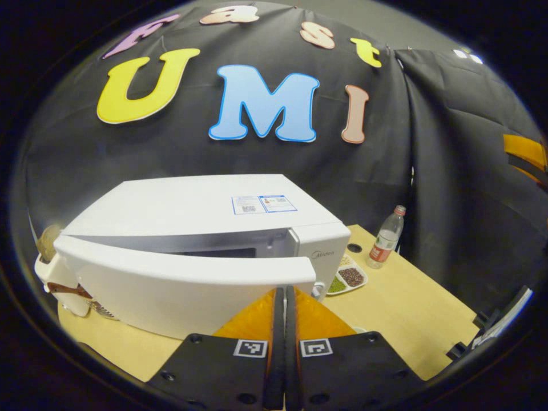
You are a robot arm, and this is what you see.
What's the distance to the point at 273,115 from the camera position in inches? Reply in plain English.
=> Seen from the camera, the point at 273,115 lies at a depth of 21.7in.
Where along the depth axis is the microwave door at 187,291, counting from the camera in inches? Reply in plain English.
=> Relative to the camera, the microwave door at 187,291 sits at a depth of 5.0in.
What distance separates the microwave oven at 204,208 from the divided food tray at 347,278 in inches? Reply in plain English.
=> Taking depth into account, the microwave oven at 204,208 and the divided food tray at 347,278 are 16.9in apart.
Report the depth value at the wooden table at 404,308. (in inches) Reply in plain English.
=> The distance between the lens and the wooden table at 404,308 is 12.7in.
Find the real distance, not the image one, between the point at 273,115 and the wooden table at 404,308. (in inches) Reply in plain English.
=> The Euclidean distance from the point at 273,115 to the wooden table at 404,308 measures 31.0in.
The divided food tray at 347,278 vs the point at 342,248: how much deeper into the scene is the first in inches? Reply in plain English.
=> Seen from the camera, the divided food tray at 347,278 lies further off than the point at 342,248 by about 8.6in.
